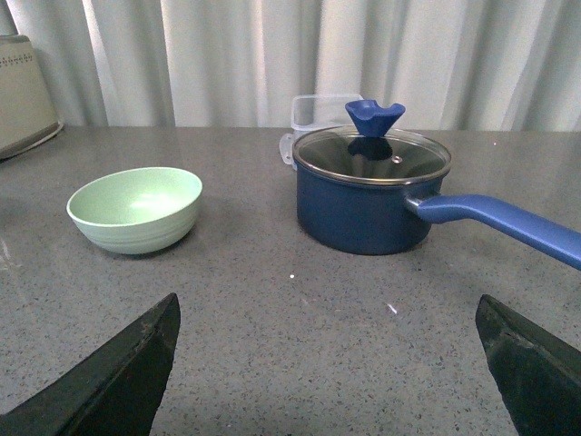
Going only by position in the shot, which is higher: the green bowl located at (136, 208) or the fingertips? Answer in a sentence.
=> The green bowl located at (136, 208) is higher in the shot.
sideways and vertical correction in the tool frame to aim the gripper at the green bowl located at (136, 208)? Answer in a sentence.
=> The gripper should go 19.6cm to the left and 13.4cm down.
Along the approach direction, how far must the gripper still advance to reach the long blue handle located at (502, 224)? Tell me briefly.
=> Something like 15.2cm.
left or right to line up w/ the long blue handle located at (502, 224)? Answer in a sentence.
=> Pretty sure it's right.
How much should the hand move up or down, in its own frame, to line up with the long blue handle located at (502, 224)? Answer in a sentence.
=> Move the gripper 6.3cm down.
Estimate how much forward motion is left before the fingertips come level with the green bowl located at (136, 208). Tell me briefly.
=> 30.9cm from the fingertips.
